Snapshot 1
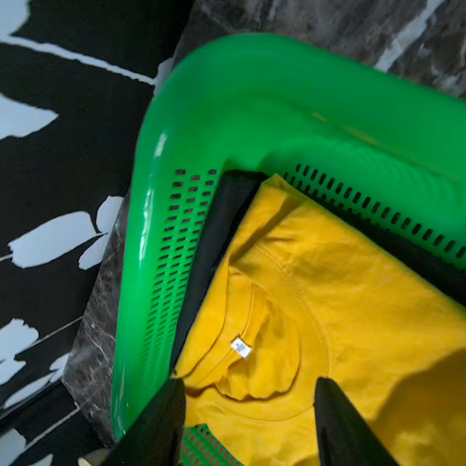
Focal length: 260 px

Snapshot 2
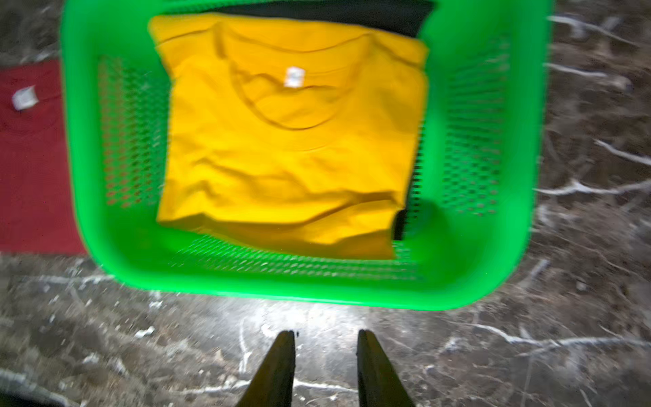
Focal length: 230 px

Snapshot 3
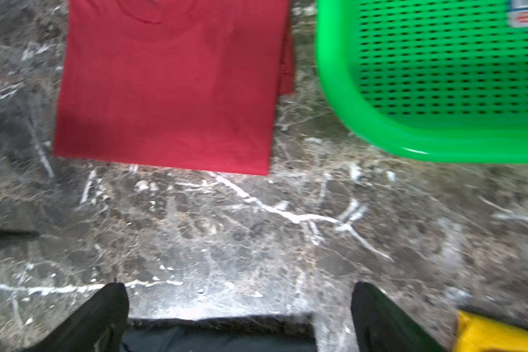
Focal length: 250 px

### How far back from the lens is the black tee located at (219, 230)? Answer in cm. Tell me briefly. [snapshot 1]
Close to 18.2 centimetres.

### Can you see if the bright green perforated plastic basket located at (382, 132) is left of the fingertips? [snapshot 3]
no

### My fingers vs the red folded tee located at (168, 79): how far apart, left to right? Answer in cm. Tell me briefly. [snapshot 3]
7.9 centimetres left, more or less.

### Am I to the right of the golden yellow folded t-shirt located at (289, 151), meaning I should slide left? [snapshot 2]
yes

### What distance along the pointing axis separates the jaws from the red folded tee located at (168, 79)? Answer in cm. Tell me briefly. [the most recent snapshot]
Estimated 22.2 centimetres.

